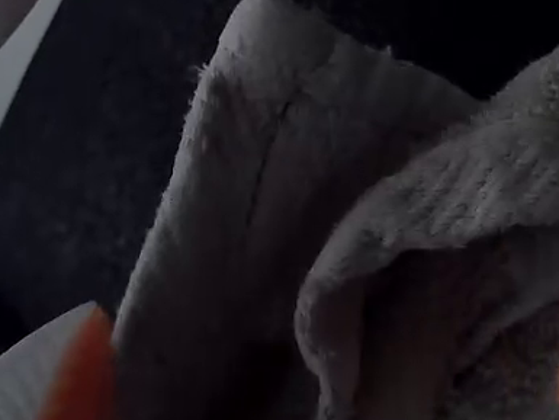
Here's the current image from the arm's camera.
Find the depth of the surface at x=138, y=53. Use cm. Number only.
33.0
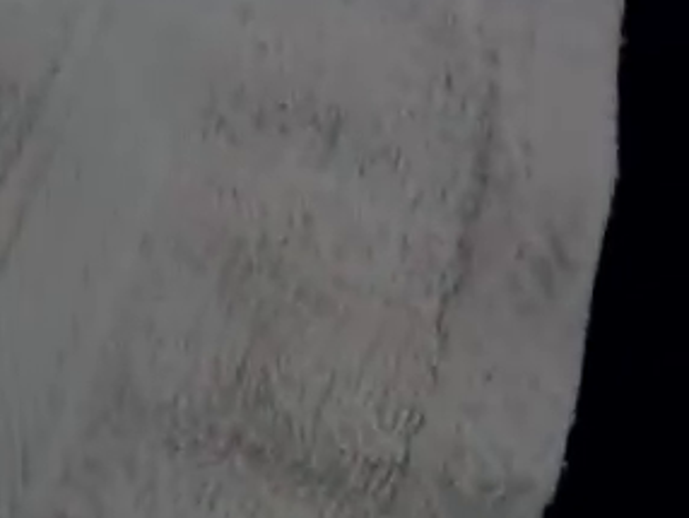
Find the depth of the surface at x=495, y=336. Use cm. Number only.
17.1
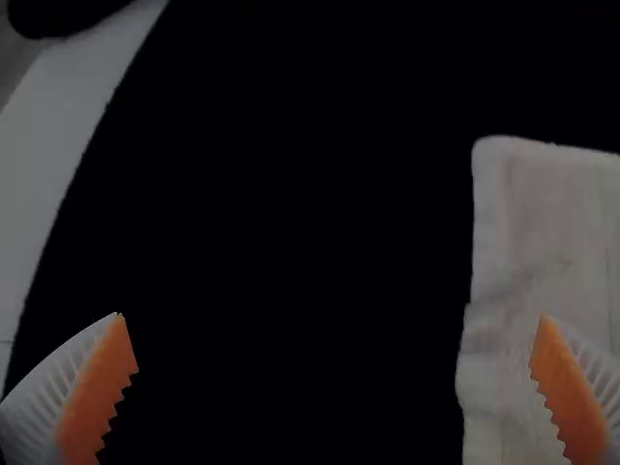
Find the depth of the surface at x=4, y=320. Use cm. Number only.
28.8
